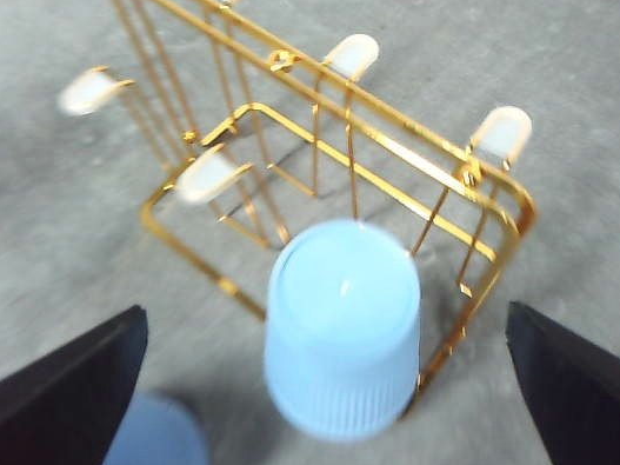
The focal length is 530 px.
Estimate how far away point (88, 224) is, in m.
0.38
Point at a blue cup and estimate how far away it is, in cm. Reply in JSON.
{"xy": [342, 325], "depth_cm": 18.9}
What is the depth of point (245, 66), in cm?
44.5
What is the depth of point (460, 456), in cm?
29.8
